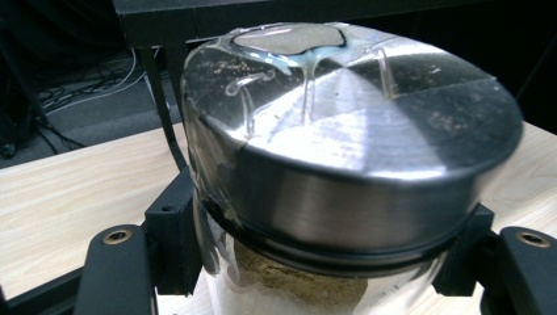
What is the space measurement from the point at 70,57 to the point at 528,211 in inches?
81.20

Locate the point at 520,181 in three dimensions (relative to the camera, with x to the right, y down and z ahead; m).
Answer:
(0.321, 0.032, 0.374)

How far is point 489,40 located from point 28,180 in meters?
0.729

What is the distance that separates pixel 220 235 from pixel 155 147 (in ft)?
1.232

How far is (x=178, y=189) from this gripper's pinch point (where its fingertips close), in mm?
50

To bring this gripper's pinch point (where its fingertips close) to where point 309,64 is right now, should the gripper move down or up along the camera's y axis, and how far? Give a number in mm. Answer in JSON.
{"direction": "up", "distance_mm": 28}

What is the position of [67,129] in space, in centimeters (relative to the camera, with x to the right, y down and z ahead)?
(-103.4, -14.0, 138.6)

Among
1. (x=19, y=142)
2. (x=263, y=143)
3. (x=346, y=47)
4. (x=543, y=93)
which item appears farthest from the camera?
(x=19, y=142)

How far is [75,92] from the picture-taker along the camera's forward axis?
164.4 cm

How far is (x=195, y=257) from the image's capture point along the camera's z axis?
0.263 ft

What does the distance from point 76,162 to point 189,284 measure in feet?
1.269

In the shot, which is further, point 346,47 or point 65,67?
point 65,67

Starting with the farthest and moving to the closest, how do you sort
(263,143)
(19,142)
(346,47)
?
1. (19,142)
2. (346,47)
3. (263,143)

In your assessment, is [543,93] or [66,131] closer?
[543,93]

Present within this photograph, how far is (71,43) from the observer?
1582 mm

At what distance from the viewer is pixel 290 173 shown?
1.81 inches

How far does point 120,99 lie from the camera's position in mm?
1623

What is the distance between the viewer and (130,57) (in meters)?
1.775

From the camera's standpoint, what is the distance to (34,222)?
0.306m

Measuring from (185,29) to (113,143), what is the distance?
0.325m

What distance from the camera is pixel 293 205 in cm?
5.0

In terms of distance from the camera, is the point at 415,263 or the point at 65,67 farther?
the point at 65,67

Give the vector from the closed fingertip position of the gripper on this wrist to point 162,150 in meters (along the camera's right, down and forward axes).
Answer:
(-0.172, -0.018, 0.283)

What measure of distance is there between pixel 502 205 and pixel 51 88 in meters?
2.121

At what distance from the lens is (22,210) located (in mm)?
316

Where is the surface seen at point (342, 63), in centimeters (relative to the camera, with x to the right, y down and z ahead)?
(1.5, -2.2, 6.6)

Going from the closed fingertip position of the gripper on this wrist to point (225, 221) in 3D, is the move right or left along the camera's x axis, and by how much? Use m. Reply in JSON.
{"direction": "left", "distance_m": 0.021}
